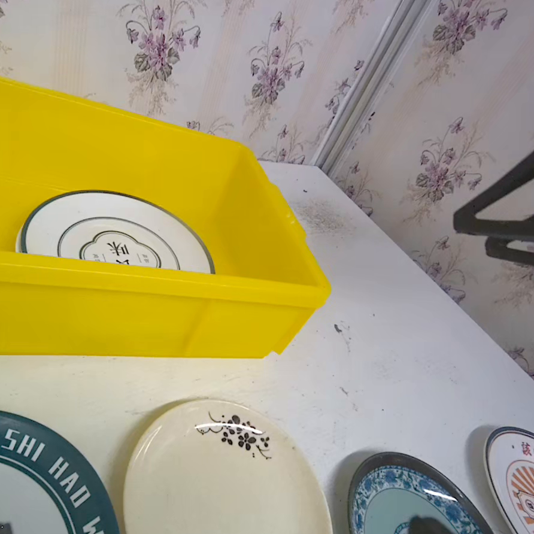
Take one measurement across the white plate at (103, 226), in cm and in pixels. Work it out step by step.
Real span ≈ 16.5 cm
Edges: (29, 218), (198, 237)
Apparent span = √((198 − 29)² + (237 − 218)²) = 170 px
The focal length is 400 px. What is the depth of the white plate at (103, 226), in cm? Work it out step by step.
Distance = focal length × real span ÷ apparent span = 400 × 16.5 ÷ 170 = 38.8 cm
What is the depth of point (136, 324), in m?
0.31
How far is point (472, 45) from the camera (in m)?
0.66
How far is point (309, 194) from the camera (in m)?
0.72
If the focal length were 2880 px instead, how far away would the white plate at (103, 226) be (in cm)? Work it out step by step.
Distance = focal length × real span ÷ apparent span = 2880 × 16.5 ÷ 170 = 279.5 cm
